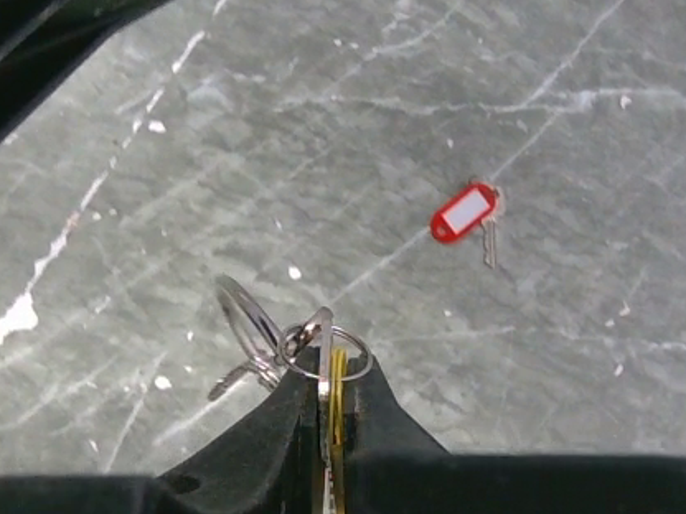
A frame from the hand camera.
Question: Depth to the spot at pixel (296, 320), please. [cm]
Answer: 37.5

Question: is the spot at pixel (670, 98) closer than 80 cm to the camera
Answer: yes

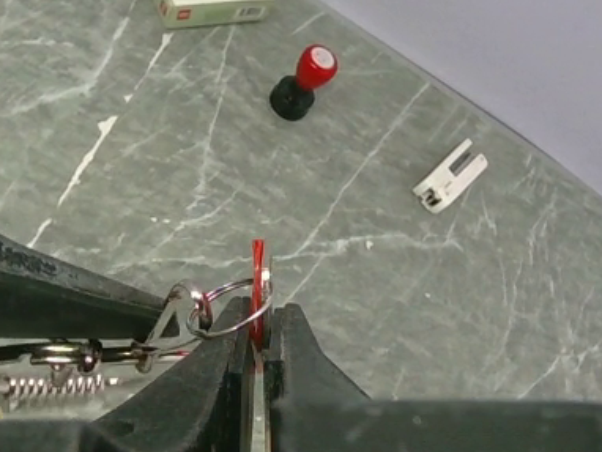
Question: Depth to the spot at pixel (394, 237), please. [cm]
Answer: 61.7

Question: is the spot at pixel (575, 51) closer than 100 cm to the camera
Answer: yes

